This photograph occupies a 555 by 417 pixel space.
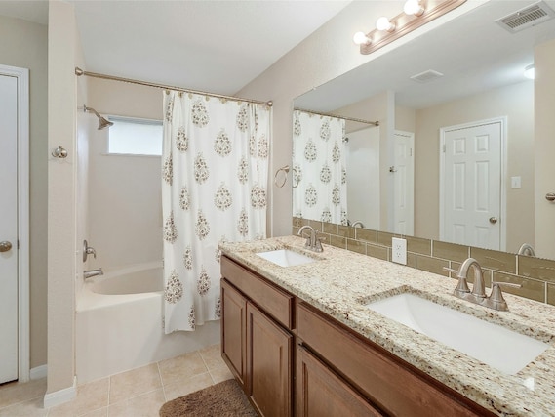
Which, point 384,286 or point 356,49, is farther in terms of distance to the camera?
point 356,49

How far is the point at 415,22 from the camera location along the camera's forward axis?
4.34ft

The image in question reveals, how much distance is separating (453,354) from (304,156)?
1.67m

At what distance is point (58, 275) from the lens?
1.66m

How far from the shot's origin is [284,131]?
2.29 meters

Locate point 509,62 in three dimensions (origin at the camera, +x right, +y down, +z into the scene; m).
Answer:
(0.86, -0.54, 1.06)

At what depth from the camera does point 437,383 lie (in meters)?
0.63

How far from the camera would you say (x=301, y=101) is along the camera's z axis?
2075mm

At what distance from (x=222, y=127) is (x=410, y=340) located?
1959 millimetres

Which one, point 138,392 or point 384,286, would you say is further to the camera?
point 138,392

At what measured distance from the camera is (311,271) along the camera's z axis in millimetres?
1291

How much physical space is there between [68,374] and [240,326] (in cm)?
112

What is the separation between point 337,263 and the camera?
56.9 inches

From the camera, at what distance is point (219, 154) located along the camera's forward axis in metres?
2.22

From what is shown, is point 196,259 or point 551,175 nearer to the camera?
point 551,175

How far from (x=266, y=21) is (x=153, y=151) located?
5.95 ft

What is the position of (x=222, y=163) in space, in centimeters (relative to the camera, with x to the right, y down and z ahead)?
(-44, -36, 224)

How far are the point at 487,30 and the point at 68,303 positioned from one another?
8.18 feet

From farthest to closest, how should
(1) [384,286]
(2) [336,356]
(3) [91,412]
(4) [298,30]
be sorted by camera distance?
(4) [298,30]
(3) [91,412]
(1) [384,286]
(2) [336,356]

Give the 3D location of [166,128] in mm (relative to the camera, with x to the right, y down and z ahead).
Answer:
(-807, -580, 2030)

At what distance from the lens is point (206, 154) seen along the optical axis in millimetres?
2167

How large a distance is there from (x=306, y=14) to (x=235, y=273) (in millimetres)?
1665

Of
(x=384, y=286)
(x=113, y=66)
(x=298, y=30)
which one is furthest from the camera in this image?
(x=113, y=66)
